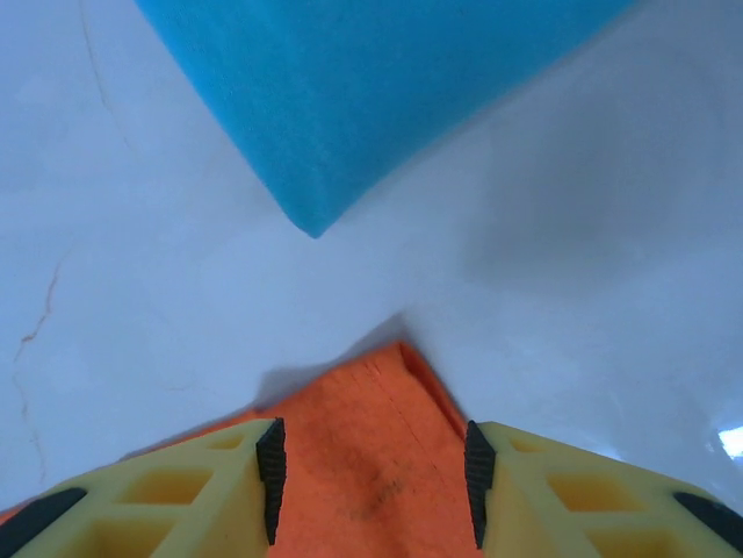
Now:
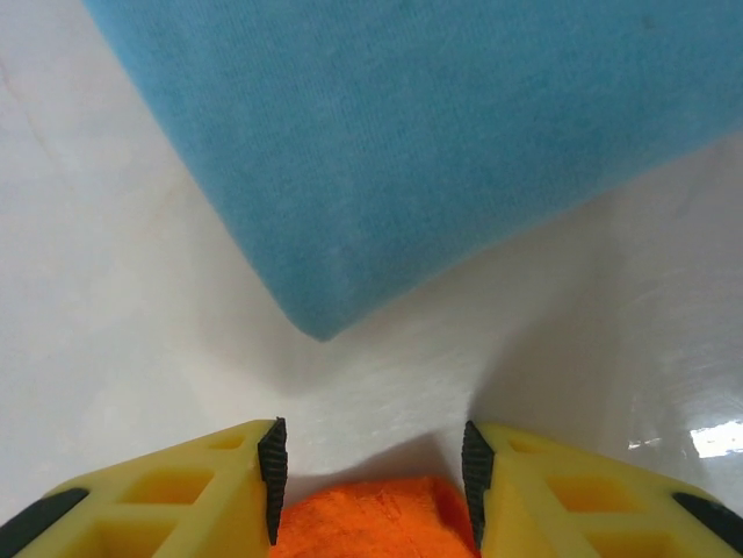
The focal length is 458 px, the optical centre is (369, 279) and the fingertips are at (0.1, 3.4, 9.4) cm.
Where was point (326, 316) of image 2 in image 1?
[316, 217]
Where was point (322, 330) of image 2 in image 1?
[313, 228]
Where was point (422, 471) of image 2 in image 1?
[394, 336]
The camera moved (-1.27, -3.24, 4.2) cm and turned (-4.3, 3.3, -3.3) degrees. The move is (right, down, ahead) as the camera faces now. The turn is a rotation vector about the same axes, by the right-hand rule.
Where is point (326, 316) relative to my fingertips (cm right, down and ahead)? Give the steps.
In image 1: (316, 217)
Lens distortion: small
With the camera's turn undone = (316, 217) rotated by (4.3, -3.3, 3.3) degrees = (293, 177)
Parallax in y = 177 − 316 = -139 px
Pixels from centre = 177 − 279 = -102 px
Depth = (focal length × move down − pixels from centre × move ahead) / parallax = (458 × (-3.24) − (-102) × 4.2) / (-139) = (-1483.92 − (-428.4)) / (-139) = -1055.52 / (-139) = 7.6 cm
Right of the camera = (x − centre x) × depth / focal length = (326 − 369) × 7.6 / 458 = -0.7 cm
Down from the camera = (y − centre y) × depth / focal length = (316 − 279) × 7.6 / 458 = 0.6 cm
Offset = (right, down, depth) − fingertips = (-0.7, 0.6, 7.6) − (0.1, 3.4, 9.4) = (-0.8, -2.8, -1.8) cm
If I closed now, would that point be between the fingertips? no
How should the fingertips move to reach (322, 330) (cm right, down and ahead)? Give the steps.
In image 1: (313, 228)
Lens distortion: small
With the camera's turn undone = (313, 228) rotated by (4.3, -3.3, 3.3) degrees = (289, 188)
Parallax in y = 188 − 330 = -142 px
Pixels from centre = 188 − 279 = -91 px
Depth = (focal length × move down − pixels from centre × move ahead) / parallax = (458 × (-3.24) − (-91) × 4.2) / (-142) = (-1483.92 − (-382.2)) / (-142) = -1101.72 / (-142) = 7.8 cm
Right of the camera = (x − centre x) × depth / focal length = (322 − 369) × 7.8 / 458 = -0.8 cm
Down from the camera = (y − centre y) × depth / focal length = (330 − 279) × 7.8 / 458 = 0.9 cm
Offset = (right, down, depth) − fingertips = (-0.8, 0.9, 7.8) − (0.1, 3.4, 9.4) = (-0.9, -2.5, -1.6) cm
If I closed now, would that point be between the fingertips? no
